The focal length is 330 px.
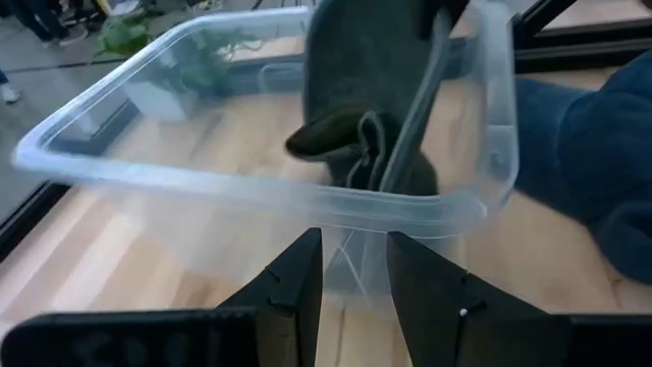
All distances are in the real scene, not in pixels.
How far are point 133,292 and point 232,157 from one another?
17.1 cm

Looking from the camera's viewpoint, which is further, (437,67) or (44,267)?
(44,267)

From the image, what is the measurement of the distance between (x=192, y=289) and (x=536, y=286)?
0.860ft

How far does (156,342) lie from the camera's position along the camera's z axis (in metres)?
0.036

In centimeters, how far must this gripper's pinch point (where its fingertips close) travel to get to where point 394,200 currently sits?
2.5

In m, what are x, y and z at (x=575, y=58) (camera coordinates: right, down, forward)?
(0.283, -0.147, 0.375)

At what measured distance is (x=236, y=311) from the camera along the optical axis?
37 mm

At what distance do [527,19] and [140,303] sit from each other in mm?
490

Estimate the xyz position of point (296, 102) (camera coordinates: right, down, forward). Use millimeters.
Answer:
(-43, -113, 443)

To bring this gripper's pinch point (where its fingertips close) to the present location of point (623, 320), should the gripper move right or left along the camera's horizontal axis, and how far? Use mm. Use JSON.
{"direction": "right", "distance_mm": 22}

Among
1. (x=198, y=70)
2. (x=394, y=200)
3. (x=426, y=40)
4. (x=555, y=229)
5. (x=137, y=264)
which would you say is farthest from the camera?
(x=198, y=70)

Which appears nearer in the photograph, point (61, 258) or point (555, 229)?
point (555, 229)

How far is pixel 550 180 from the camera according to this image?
26.4 centimetres

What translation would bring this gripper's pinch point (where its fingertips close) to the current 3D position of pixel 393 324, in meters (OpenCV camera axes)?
(0.034, 0.076, 0.116)

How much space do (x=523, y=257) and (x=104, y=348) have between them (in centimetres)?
26.7

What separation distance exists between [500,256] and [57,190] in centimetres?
48.4

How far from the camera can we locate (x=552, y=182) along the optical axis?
26.3cm

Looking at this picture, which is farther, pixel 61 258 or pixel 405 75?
pixel 61 258

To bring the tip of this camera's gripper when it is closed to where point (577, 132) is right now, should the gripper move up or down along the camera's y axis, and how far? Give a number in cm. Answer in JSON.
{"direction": "up", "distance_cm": 6.2}

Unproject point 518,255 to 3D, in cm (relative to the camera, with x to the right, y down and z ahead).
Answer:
(14.0, 5.1, 24.2)

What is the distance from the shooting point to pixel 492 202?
0.394ft

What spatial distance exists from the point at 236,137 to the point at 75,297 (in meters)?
0.229

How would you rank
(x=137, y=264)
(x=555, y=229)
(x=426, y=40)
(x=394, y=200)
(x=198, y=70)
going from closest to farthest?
(x=394, y=200)
(x=426, y=40)
(x=555, y=229)
(x=137, y=264)
(x=198, y=70)

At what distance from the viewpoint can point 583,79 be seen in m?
0.365

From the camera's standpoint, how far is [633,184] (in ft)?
0.717

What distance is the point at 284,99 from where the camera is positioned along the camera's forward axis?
452 millimetres

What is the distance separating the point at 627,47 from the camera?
1.194ft
